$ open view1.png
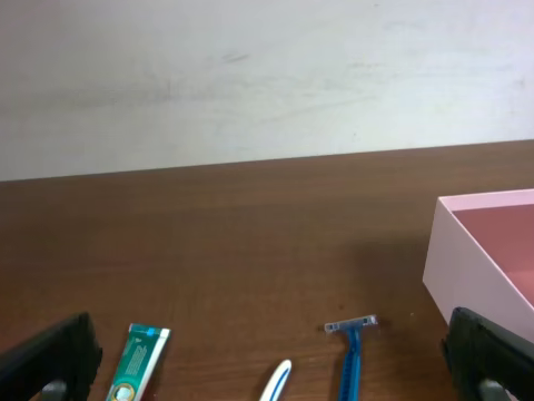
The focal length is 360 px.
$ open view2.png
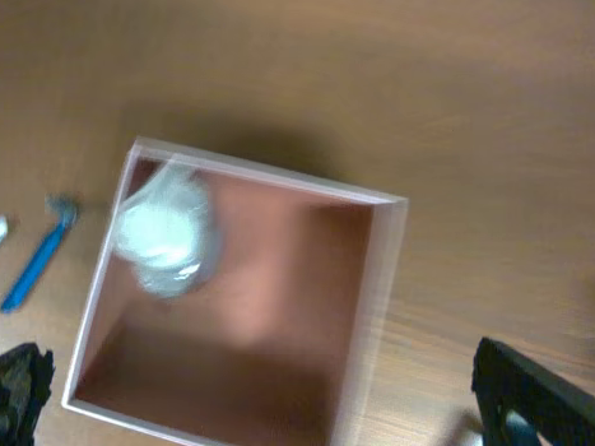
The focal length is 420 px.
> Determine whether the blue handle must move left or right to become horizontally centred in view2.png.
right
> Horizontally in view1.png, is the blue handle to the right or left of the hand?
right
